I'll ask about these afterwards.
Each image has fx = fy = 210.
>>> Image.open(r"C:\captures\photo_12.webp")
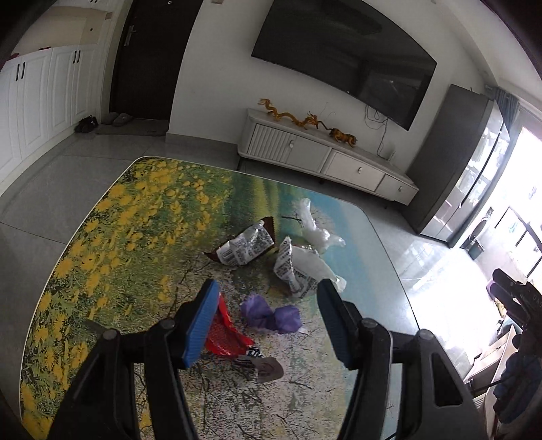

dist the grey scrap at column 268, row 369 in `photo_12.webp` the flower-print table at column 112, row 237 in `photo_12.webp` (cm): 25.6
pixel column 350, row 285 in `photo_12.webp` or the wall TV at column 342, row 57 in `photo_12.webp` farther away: wall TV at column 342, row 57 in `photo_12.webp`
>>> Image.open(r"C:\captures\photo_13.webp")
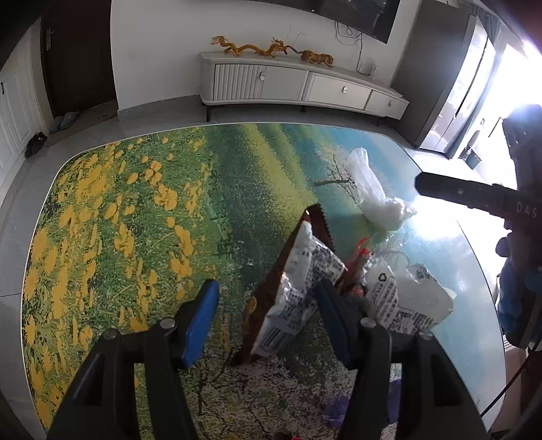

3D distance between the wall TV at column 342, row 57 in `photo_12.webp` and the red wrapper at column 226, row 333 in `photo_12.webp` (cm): 176.0
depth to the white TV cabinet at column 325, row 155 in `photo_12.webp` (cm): 143.8
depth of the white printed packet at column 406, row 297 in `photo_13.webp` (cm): 10.0
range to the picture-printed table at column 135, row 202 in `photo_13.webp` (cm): 16.2
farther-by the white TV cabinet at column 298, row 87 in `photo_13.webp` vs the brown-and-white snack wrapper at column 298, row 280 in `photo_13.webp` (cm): 98.4
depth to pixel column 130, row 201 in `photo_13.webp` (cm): 16.1
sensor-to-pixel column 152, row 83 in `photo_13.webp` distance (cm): 94.7
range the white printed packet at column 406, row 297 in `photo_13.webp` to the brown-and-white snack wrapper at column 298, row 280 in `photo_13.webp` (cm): 6.9
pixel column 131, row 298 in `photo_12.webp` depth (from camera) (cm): 18.6
